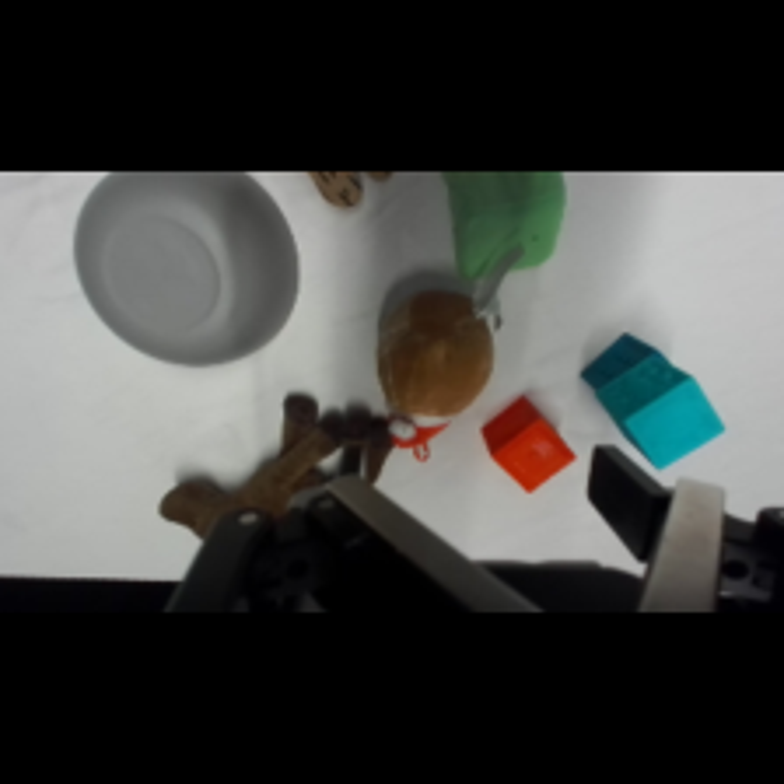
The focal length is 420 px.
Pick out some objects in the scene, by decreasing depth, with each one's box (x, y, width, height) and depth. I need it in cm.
1. brown plush toy: [161, 396, 231, 143]; 41.6 cm
2. red cube: [483, 399, 91, 95]; 37.7 cm
3. teal block: [581, 336, 143, 133]; 32.3 cm
4. green plush toy: [444, 172, 123, 108]; 31.2 cm
5. brown plush toy: [378, 290, 116, 168]; 31.1 cm
6. gray bowl: [74, 172, 224, 196]; 30.2 cm

